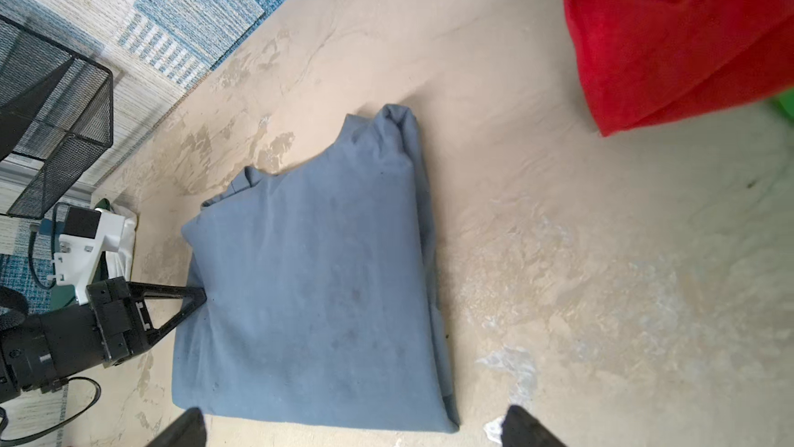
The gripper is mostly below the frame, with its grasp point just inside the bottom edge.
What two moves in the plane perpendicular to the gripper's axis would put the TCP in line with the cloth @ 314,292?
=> Left: 1.1 inches, then down: 2.1 inches
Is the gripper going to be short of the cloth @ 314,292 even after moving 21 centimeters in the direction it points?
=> Nope
